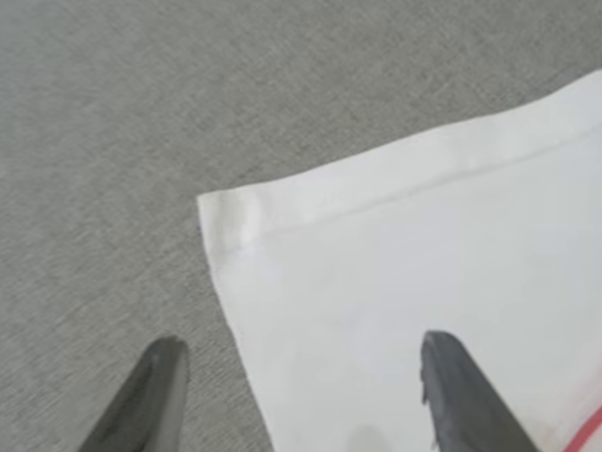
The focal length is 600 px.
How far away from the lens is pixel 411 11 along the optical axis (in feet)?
0.69

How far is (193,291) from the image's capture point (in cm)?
17.8

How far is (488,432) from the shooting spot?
7.7 cm

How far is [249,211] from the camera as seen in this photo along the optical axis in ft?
0.61

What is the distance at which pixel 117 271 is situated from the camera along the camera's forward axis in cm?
18.2

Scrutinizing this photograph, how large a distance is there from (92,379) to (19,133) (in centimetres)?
9.1

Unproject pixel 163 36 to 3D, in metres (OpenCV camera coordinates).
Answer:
(-0.048, -0.065, 0.218)

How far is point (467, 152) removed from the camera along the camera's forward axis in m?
0.19

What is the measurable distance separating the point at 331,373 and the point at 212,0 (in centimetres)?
13.9

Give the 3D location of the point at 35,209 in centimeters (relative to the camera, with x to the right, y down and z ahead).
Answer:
(-8.5, -0.5, 19.4)

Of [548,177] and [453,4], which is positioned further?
[453,4]

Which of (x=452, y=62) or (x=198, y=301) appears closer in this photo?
(x=198, y=301)

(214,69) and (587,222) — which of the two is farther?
(214,69)

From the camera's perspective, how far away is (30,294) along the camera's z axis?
18.2 centimetres

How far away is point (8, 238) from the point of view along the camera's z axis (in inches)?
7.50

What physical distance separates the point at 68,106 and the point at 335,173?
9.5 centimetres

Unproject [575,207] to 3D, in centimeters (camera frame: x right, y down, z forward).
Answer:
(8.1, -0.5, 17.8)

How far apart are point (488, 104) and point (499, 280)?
59 millimetres

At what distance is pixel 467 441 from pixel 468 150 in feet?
0.41

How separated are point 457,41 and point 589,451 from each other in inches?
5.24

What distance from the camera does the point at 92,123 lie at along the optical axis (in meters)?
0.20
